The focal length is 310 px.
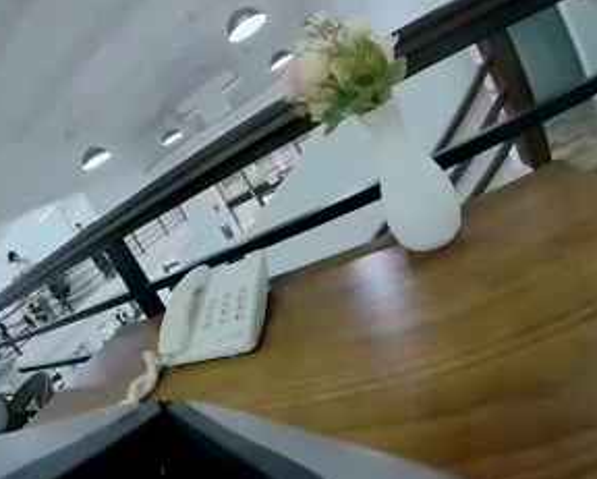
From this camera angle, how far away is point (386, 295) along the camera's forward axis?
0.52 metres

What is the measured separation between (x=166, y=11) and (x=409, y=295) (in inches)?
190.08

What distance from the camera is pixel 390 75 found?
467 millimetres

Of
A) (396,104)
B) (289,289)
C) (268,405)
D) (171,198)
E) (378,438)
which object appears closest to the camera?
(378,438)

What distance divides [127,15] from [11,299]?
4.31 metres

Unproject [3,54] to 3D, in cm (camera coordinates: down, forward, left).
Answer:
(-245.6, 238.4, 335.3)

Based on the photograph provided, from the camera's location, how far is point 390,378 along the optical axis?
0.36m

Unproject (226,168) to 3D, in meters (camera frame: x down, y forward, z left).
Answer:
(-0.186, 0.803, 0.178)

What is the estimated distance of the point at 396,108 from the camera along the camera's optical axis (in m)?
0.52

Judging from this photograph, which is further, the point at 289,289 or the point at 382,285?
the point at 289,289

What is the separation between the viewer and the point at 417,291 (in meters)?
0.49

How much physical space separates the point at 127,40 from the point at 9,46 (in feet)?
5.61

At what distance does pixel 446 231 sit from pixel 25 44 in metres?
4.73

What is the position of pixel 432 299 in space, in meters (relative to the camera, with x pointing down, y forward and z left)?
(0.080, 0.458, -0.189)

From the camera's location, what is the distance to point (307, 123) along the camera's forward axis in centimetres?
73.7

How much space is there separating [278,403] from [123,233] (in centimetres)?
77.3

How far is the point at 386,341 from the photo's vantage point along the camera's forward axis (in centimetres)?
42.1

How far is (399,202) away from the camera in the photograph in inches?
22.28

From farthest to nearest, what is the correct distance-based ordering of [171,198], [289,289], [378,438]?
[171,198], [289,289], [378,438]

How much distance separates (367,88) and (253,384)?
18.09 inches

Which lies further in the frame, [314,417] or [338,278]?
[338,278]

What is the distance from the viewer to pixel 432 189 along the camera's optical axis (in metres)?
0.55
